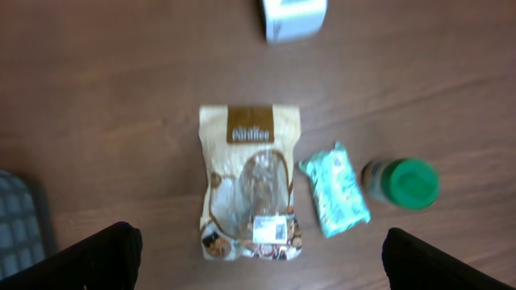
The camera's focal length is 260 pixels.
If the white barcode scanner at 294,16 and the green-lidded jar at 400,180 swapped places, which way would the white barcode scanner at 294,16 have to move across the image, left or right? Right.
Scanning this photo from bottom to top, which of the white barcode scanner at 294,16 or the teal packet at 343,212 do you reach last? The white barcode scanner.
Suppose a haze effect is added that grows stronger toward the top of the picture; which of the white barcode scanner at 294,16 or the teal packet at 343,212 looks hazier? The white barcode scanner.
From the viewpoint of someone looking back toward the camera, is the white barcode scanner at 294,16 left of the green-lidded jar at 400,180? No.
